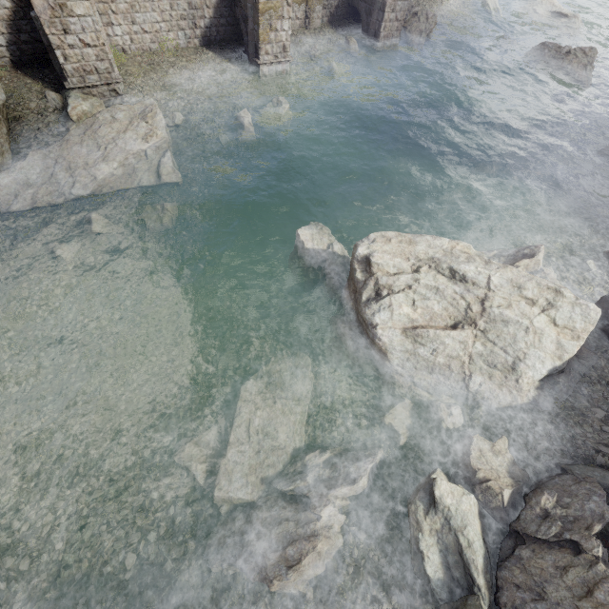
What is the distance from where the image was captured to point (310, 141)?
657 inches

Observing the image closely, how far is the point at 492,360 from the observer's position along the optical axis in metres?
8.56

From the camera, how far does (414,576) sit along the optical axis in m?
6.61

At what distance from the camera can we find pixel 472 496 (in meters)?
6.93

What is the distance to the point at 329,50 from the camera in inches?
814

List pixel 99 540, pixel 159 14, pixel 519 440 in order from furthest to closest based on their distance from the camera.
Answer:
pixel 159 14
pixel 519 440
pixel 99 540

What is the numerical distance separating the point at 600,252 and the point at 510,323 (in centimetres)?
756

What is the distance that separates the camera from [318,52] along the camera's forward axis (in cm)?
2006

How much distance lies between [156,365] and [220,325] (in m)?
2.39

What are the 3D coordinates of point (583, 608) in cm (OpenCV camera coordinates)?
(489, 532, 533)

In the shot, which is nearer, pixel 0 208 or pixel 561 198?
pixel 0 208

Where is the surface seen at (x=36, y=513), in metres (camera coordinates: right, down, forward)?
(-6.66, 5.20, 7.57)

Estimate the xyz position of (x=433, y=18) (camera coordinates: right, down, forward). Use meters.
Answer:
(9.27, -20.56, 21.89)

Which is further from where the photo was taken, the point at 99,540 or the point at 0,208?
the point at 0,208

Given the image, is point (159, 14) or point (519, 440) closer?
point (519, 440)

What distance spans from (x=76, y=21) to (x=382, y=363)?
18.3 meters

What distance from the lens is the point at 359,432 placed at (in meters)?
8.92

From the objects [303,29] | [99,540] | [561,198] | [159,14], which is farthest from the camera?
[303,29]

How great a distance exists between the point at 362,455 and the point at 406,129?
723 inches

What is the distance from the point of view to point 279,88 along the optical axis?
18.2m

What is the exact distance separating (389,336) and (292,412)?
12.0 feet

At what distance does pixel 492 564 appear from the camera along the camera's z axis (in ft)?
21.5

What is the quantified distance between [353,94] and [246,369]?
18686 millimetres
